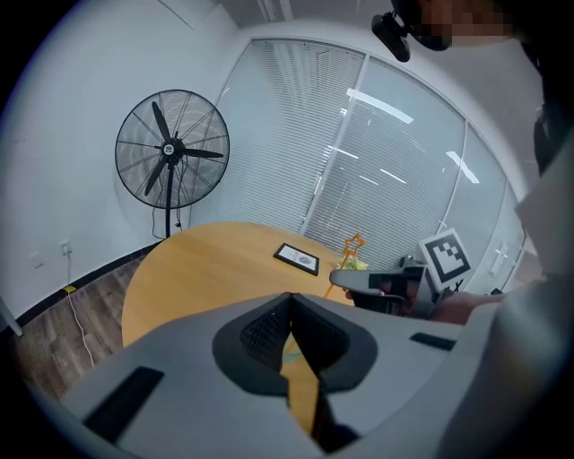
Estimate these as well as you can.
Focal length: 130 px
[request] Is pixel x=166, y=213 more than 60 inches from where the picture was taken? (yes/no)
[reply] No
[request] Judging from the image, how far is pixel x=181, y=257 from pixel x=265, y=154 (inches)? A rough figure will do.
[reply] Approx. 34 inches
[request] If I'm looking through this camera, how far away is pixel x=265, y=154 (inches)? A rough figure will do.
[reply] Approx. 37 inches
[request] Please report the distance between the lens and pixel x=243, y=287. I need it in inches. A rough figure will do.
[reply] Approx. 14 inches
